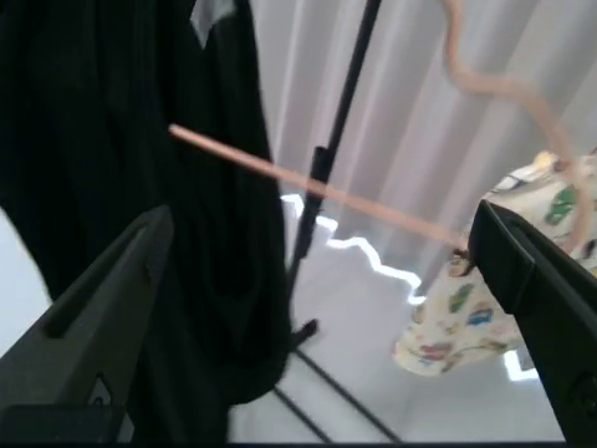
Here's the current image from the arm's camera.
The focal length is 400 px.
Question: Give me the range from the camera to point x=464, y=274. (Unit: cm)
Answer: 52.4cm

Question: Which of point x=381, y=197 and point x=478, y=82 is the camera farther from?
Answer: point x=381, y=197

Question: Distance between point x=316, y=339 and point x=381, y=197 please
(Unit: cm)
Answer: 55.7cm

Question: In the actual world, point x=590, y=30 is how far from point x=389, y=24, in cm?
Answer: 50.7cm

